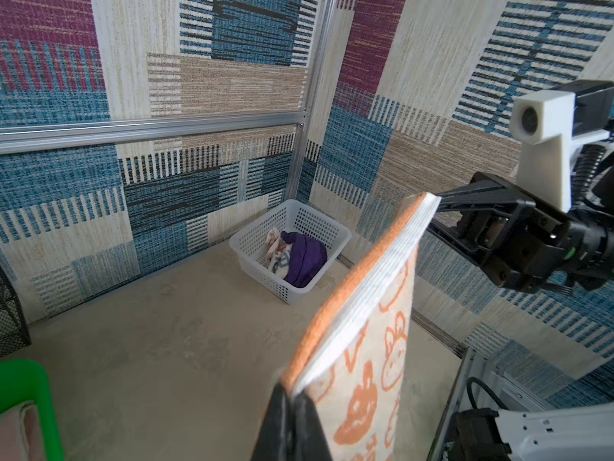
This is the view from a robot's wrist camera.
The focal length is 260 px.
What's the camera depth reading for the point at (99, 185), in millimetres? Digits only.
515
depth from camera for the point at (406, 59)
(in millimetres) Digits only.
626
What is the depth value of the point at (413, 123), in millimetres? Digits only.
666
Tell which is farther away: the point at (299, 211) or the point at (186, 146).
point at (299, 211)
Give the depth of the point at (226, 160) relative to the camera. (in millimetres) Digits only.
733
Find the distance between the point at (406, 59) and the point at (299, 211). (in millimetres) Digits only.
531
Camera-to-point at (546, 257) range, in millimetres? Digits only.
211
